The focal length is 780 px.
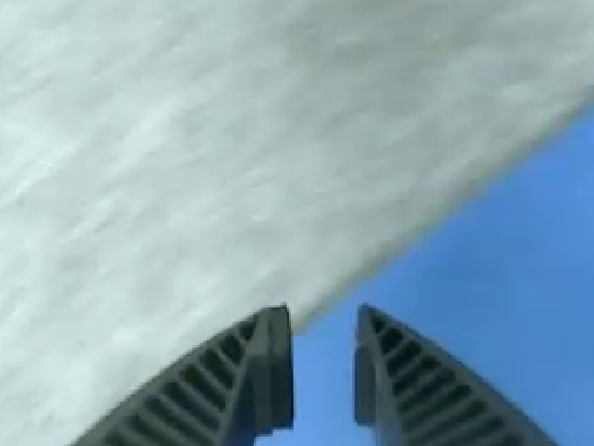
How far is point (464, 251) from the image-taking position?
0.734ft

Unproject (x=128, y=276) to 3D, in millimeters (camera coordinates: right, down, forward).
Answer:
(-53, 17, 250)

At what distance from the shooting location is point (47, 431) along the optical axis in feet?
0.83

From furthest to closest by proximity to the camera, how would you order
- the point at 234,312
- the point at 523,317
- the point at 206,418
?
1. the point at 234,312
2. the point at 523,317
3. the point at 206,418

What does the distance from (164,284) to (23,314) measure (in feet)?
0.16

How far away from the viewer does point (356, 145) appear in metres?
0.24

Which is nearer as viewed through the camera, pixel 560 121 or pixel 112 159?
pixel 560 121

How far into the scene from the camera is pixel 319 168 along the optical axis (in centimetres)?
23.8

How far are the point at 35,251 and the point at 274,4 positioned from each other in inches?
4.30

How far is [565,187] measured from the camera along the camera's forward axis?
21.7cm

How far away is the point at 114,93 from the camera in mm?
252

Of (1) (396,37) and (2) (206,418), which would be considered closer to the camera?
(2) (206,418)

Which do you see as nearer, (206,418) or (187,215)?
(206,418)

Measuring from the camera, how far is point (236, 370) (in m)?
0.12

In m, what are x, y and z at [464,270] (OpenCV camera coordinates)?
(0.048, 0.014, 0.224)

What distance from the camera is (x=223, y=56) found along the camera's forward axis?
0.802ft

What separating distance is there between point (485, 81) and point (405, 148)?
3.1 centimetres

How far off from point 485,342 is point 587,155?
0.196 ft

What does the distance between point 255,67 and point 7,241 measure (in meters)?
0.10

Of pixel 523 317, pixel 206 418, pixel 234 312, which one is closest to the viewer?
pixel 206 418

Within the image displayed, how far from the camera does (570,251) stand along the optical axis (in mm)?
217

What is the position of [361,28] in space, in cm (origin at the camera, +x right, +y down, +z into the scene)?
(2.0, -5.9, 23.6)

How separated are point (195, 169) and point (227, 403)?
0.14 metres
